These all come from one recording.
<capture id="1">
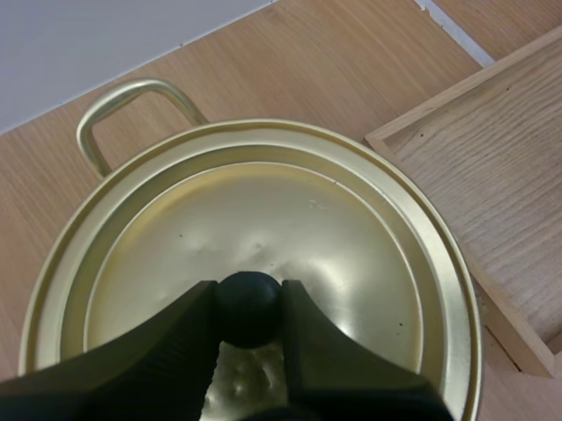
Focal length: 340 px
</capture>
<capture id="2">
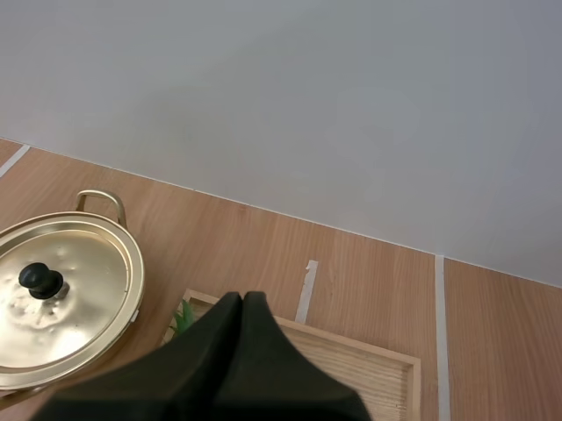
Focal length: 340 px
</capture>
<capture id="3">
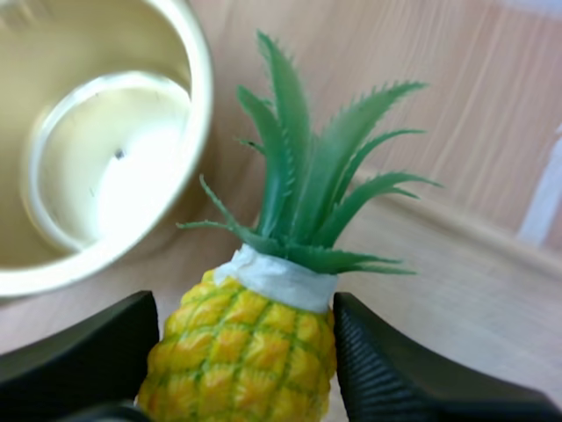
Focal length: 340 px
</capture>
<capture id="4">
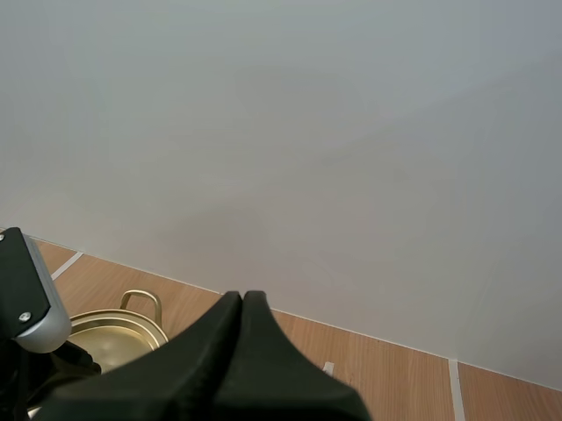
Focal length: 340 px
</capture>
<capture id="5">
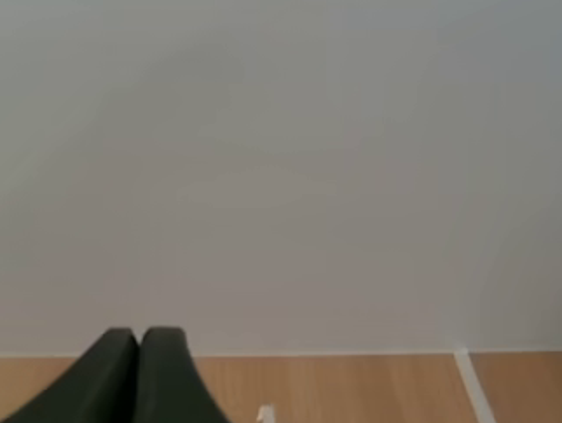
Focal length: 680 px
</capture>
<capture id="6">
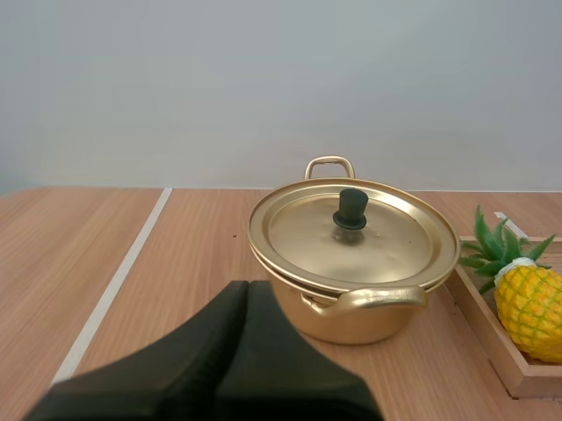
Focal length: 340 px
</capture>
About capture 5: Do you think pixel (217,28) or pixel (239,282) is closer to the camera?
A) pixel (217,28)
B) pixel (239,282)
A
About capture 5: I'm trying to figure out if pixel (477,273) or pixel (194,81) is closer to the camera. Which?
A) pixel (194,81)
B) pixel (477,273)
A
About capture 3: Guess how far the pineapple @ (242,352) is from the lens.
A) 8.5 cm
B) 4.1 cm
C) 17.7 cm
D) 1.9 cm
A
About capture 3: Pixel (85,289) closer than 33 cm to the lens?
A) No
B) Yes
B
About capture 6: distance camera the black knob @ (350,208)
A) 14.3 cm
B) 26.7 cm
B
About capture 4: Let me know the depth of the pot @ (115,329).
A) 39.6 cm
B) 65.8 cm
A
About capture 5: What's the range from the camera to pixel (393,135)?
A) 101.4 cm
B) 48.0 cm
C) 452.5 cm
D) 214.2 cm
B
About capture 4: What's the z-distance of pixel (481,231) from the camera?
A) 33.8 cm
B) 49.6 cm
A
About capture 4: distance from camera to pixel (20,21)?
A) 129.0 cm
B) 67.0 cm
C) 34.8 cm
C
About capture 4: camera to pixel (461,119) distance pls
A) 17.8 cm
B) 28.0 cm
B
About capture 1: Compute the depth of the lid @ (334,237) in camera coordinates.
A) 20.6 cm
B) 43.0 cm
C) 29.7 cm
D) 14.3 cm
D
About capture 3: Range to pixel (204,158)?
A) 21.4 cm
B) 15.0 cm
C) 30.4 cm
A
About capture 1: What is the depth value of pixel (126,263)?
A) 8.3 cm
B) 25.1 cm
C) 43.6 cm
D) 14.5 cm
D
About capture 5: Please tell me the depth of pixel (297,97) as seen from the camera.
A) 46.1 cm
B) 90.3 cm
A
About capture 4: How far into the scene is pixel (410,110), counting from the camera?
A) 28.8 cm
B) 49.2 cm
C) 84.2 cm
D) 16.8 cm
A
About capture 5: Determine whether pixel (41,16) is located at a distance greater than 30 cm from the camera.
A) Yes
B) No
A
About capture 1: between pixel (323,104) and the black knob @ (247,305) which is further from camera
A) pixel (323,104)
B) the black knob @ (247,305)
A
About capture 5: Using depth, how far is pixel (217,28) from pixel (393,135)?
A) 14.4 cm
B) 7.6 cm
A
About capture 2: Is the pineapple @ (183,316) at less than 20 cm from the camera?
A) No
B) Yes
A
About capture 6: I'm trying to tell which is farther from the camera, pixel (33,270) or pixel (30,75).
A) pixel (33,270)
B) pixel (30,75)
B
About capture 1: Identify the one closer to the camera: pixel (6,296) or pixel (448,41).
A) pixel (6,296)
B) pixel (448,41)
A
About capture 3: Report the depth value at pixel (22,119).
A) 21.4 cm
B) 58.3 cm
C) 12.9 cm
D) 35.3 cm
A
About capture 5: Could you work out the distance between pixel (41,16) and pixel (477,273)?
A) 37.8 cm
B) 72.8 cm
A
